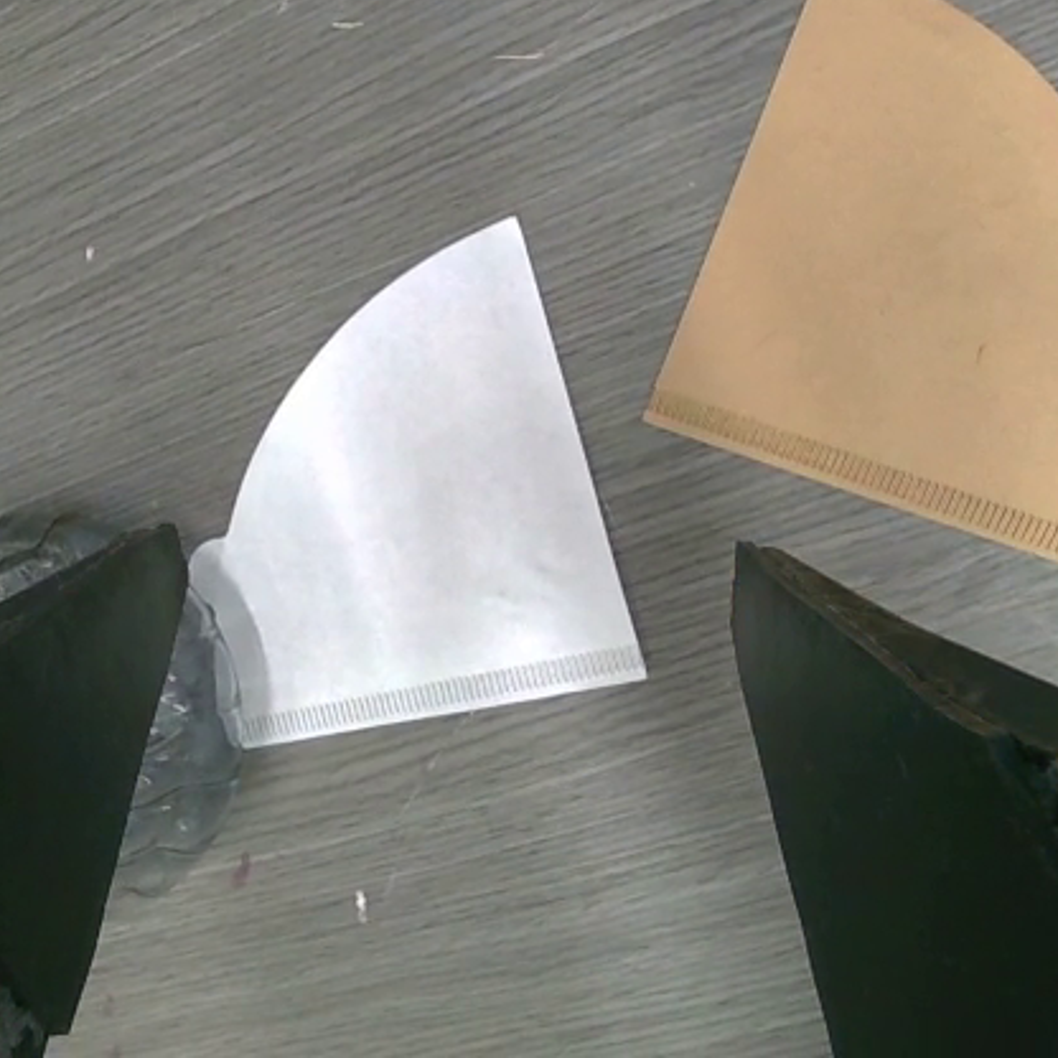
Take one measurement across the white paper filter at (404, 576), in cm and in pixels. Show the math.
True size ≈ 10.2 cm
Opposite edges: (337, 334), (443, 713)
Size in pixels = √((443 − 337)² + (713 − 334)²) = 394 px
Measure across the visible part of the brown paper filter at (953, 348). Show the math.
True size ≈ 9.9 cm
Opposite edges: (892, 504), (1054, 92)
Size in pixels = √((1054 − 892)² + (504 − 92)²) = 443 px
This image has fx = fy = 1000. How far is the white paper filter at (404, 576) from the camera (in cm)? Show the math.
Distance from the camera = focal length × true size ÷ size in pixels = 1000 × 10.2 ÷ 394 = 25.9 cm
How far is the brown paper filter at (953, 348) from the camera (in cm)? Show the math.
Distance from the camera = focal length × true size ÷ size in pixels = 1000 × 9.9 ÷ 443 = 22.3 cm
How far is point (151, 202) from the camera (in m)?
0.275
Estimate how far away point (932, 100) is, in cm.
22.6
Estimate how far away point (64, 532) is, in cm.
25.7
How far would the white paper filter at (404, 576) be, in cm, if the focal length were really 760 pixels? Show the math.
Distance from the camera = focal length × true size ÷ size in pixels = 760 × 10.2 ÷ 394 = 19.7 cm
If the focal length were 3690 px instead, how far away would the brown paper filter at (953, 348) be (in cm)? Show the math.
Distance from the camera = focal length × true size ÷ size in pixels = 3690 × 9.9 ÷ 443 = 82.5 cm
